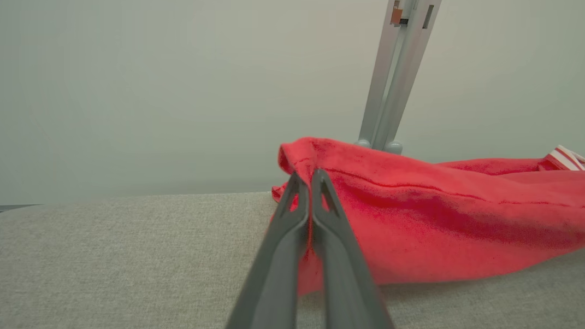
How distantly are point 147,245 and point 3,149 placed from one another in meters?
0.542

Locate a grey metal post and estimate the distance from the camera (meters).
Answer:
[402,63], 0.444 meters

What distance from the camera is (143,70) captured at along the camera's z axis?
43.9 cm

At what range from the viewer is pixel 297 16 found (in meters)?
0.398

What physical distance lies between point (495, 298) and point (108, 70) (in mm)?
578

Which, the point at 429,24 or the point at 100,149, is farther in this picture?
the point at 100,149

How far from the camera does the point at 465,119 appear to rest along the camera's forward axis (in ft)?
1.664

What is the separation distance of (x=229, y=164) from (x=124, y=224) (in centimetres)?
32.0

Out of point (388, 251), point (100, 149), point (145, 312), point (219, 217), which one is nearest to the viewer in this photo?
point (388, 251)

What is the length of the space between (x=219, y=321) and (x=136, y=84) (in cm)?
42.1

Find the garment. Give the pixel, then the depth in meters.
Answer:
(442, 215), 0.144 meters

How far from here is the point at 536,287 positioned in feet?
0.680

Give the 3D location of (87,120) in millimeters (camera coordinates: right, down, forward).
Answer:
(-374, -81, 489)

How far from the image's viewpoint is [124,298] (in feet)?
0.638

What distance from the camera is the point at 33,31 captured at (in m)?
0.392

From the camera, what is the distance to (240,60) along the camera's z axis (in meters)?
0.435

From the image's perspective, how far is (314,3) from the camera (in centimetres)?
38.8

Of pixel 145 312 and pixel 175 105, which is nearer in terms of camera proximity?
pixel 145 312

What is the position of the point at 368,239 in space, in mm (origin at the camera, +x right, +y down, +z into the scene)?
(40, 39, 138)
